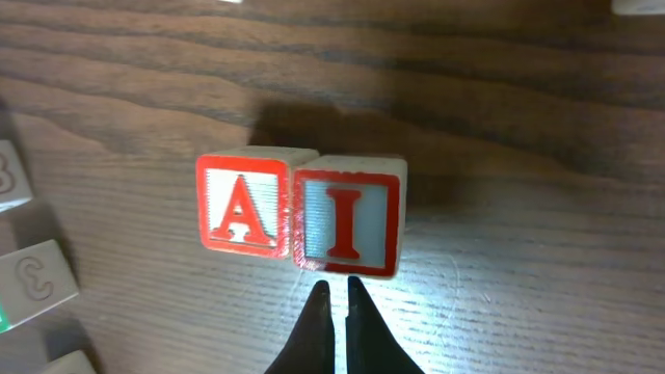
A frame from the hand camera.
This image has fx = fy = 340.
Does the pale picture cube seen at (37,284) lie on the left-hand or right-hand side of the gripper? Left
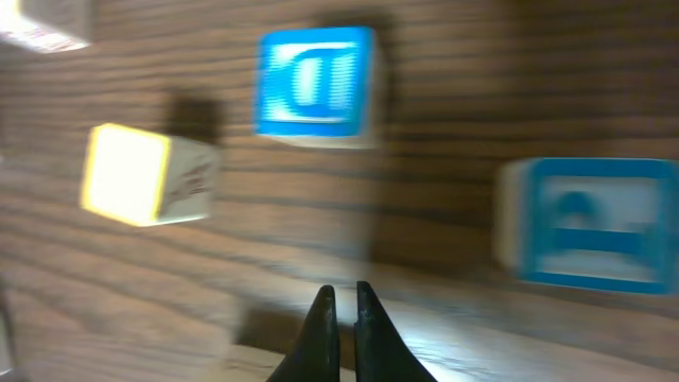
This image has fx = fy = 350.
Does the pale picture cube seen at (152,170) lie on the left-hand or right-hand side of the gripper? Left
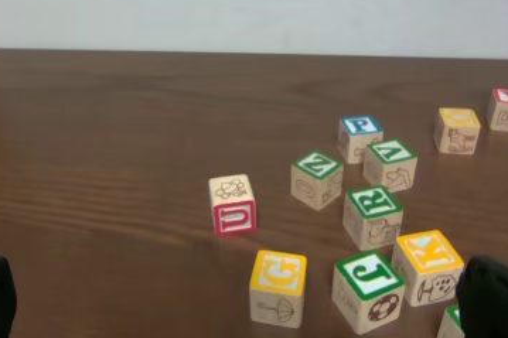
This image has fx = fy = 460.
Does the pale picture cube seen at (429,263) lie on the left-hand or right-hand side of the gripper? Right
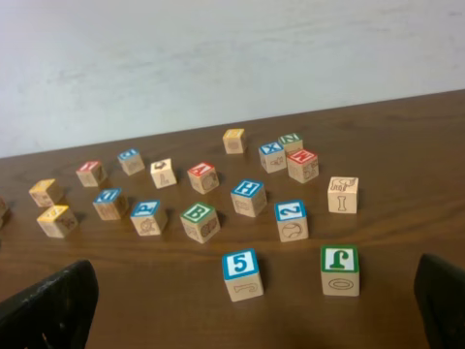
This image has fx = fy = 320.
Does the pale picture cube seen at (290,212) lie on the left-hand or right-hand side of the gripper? Right
